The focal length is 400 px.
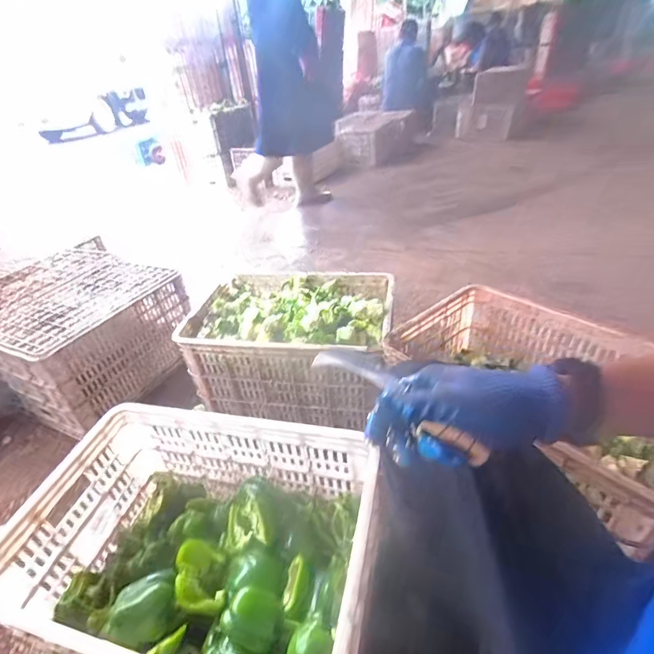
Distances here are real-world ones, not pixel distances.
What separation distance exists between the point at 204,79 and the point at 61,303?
1.80 metres

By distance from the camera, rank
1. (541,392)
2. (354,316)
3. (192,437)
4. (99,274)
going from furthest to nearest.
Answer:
(99,274) > (354,316) > (192,437) > (541,392)

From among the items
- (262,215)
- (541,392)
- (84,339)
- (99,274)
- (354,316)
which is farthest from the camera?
(262,215)

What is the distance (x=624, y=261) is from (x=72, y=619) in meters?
1.86

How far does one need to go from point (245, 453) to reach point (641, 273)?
1.55 metres

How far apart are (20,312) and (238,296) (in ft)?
2.07

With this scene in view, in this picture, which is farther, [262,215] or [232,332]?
[262,215]

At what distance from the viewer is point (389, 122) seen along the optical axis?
2149 millimetres

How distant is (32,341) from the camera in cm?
92.9

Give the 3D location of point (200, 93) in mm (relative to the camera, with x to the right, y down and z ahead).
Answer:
(-739, -1345, 2331)

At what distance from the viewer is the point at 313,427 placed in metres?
0.63

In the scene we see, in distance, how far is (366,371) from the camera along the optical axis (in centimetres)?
84.3

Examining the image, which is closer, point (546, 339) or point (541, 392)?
point (541, 392)

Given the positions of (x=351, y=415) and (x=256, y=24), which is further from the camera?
(x=256, y=24)

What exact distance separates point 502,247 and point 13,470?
5.709ft

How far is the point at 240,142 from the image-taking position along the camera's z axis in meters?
2.25

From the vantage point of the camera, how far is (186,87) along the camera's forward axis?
7.539 ft

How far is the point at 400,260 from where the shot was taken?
1573 millimetres

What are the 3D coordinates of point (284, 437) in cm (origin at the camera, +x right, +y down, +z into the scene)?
(-7.1, 18.3, 64.5)

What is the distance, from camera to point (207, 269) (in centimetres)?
212.5

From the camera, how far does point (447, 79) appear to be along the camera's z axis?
1939mm

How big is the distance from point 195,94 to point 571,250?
7.081 feet

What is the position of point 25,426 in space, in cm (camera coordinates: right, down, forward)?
(-97.6, 32.4, 121.7)
